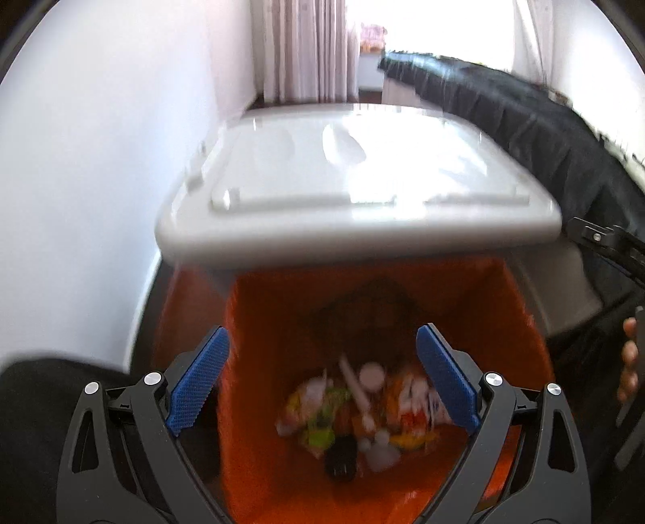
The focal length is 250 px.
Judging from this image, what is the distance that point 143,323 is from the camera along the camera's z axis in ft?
1.529

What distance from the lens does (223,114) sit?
104.7 cm

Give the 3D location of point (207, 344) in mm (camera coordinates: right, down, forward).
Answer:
(-47, 33, 89)

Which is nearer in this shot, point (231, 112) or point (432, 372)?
point (432, 372)

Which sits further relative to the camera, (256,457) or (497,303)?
(497,303)

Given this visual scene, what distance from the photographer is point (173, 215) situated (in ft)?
0.868

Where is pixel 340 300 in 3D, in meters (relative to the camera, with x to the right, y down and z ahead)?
(0.020, 0.048, 0.319)

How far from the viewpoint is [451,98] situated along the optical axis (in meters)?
0.603

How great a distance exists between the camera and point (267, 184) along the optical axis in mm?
308

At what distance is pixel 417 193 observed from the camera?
11.64 inches

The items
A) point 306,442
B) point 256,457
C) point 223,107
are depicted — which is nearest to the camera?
point 256,457

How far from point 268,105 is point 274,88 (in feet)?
0.551

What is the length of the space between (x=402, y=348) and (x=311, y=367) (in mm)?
183

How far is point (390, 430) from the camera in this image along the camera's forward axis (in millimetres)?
375

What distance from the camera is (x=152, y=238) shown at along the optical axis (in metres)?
0.553

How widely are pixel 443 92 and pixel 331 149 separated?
633 mm

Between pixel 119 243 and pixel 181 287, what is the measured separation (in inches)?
9.17

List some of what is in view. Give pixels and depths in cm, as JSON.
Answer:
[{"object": "orange-lined bin", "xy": [520, 331], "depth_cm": 23.5}]
